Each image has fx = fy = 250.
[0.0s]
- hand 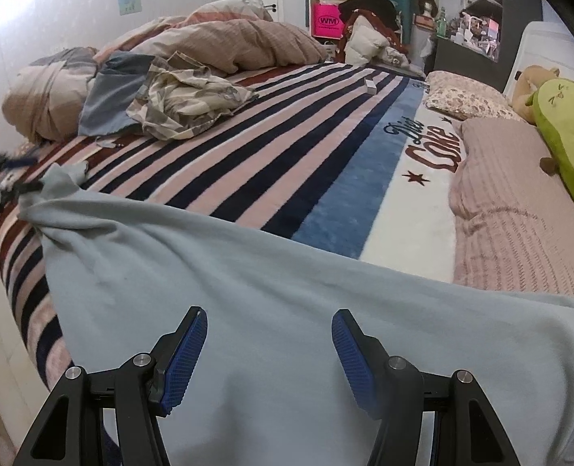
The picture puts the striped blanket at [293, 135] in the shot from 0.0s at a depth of 406 millimetres.
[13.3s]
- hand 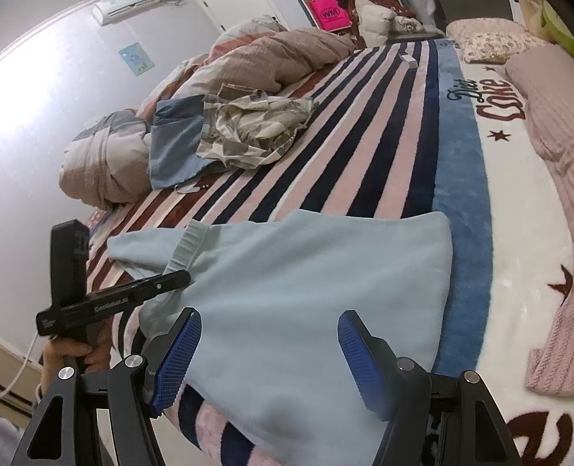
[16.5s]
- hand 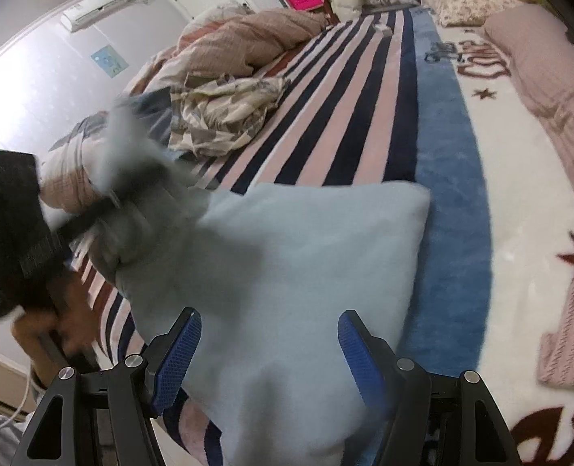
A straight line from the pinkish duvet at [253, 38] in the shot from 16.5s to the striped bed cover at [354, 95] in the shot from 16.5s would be 583 millimetres long.
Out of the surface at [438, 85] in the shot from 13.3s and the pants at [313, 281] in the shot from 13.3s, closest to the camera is the pants at [313, 281] in the shot from 13.3s.
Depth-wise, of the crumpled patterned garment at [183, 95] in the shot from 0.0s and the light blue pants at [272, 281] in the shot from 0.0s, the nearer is the light blue pants.
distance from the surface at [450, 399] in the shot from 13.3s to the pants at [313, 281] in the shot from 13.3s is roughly 161 millimetres
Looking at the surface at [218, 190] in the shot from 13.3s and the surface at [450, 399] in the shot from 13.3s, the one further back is the surface at [218, 190] in the shot from 13.3s.
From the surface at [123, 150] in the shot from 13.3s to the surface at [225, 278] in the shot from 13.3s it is 590 millimetres.
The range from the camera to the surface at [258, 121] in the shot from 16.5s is 403 millimetres.
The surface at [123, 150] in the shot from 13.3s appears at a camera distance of 577 millimetres.
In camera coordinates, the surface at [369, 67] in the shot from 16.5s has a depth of 396 millimetres.
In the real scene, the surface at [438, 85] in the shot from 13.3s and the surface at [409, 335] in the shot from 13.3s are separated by 545 millimetres, point to point.
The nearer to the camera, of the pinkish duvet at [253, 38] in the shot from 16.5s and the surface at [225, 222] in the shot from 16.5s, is the surface at [225, 222] in the shot from 16.5s.
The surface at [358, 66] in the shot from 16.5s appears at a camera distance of 424 millimetres.
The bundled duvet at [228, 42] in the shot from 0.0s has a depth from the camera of 630 millimetres.
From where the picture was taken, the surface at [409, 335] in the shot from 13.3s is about 149 millimetres away.
